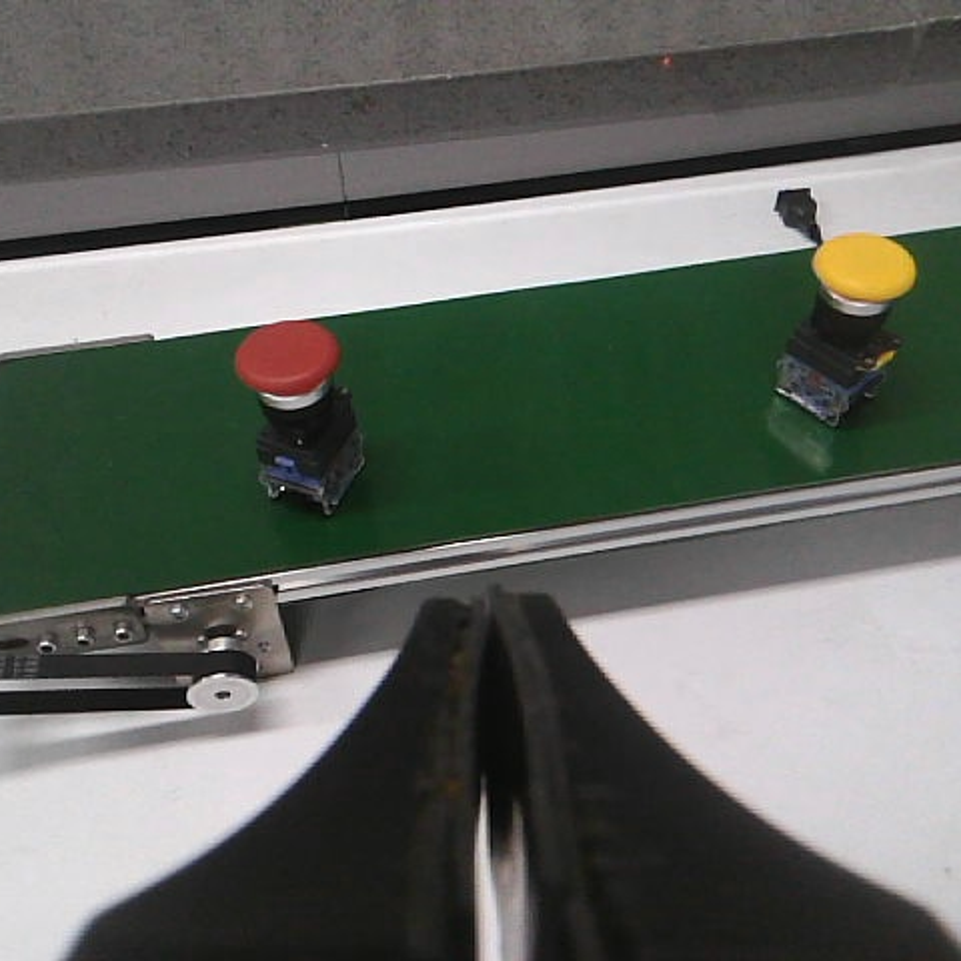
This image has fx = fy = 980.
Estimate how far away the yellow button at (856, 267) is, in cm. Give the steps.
Physical span ≈ 3.7 cm
Edges: (813, 267), (915, 267)
Span in pixels = 915 - 813 = 102 px
Depth = focal length · physical span / span in pixels = 980 · 3.7 / 102 = 35.5 cm
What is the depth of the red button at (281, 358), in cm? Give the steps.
Physical span ≈ 3.7 cm
Edges: (237, 358), (339, 358)
Span in pixels = 339 - 237 = 102 px
Depth = focal length · physical span / span in pixels = 980 · 3.7 / 102 = 35.5 cm
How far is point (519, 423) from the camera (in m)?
0.433
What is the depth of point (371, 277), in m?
0.614
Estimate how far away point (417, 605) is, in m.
0.453
